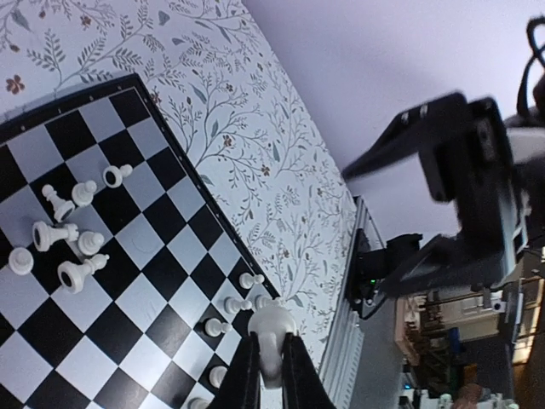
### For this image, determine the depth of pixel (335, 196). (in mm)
approx. 591 mm

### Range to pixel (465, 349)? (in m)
approx. 2.564 m

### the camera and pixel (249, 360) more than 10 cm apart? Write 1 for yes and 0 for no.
0

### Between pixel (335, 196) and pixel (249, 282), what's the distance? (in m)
approx. 0.365 m

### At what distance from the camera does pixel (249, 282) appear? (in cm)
approx. 27.3 cm

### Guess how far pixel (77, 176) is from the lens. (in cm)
approx. 17.0 cm

